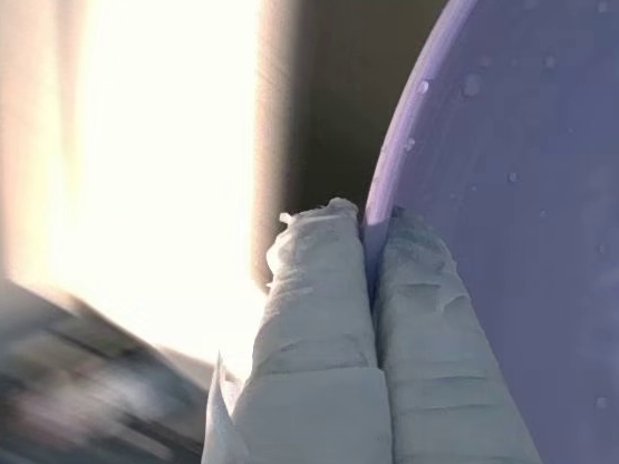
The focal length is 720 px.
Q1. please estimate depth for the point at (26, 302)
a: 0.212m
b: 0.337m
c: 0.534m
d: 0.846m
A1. c: 0.534m

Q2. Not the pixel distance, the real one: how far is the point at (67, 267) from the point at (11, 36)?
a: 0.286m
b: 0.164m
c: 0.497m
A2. b: 0.164m

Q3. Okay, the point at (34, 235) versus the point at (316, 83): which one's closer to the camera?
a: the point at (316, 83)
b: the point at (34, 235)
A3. a: the point at (316, 83)

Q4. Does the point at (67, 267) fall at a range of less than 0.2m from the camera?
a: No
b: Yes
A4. a: No

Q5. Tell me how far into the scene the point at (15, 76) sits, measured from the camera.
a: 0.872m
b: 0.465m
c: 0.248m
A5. b: 0.465m

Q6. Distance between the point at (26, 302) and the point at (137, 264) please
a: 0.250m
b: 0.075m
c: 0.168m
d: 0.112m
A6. d: 0.112m

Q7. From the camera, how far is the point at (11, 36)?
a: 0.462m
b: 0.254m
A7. a: 0.462m

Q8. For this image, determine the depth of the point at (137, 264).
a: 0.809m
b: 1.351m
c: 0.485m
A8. c: 0.485m

